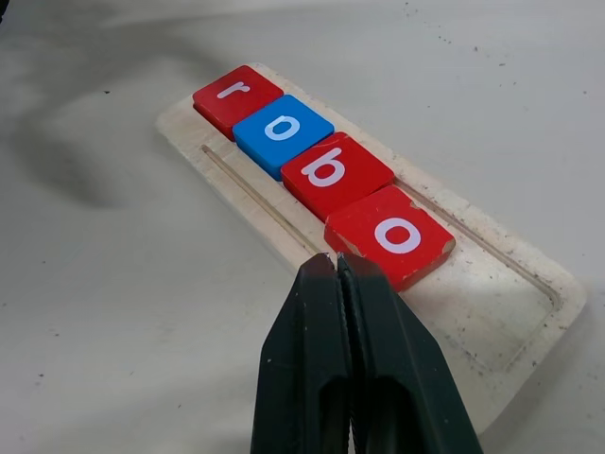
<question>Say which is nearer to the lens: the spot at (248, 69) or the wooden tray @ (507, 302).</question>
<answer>wooden tray @ (507, 302)</answer>
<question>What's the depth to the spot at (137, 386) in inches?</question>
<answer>4.5</answer>
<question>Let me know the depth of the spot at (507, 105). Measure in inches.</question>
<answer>6.4</answer>
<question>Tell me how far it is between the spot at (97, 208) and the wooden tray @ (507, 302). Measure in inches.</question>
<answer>6.1</answer>
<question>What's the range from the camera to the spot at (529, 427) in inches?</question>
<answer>3.8</answer>
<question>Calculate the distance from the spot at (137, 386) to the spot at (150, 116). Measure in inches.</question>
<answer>4.9</answer>
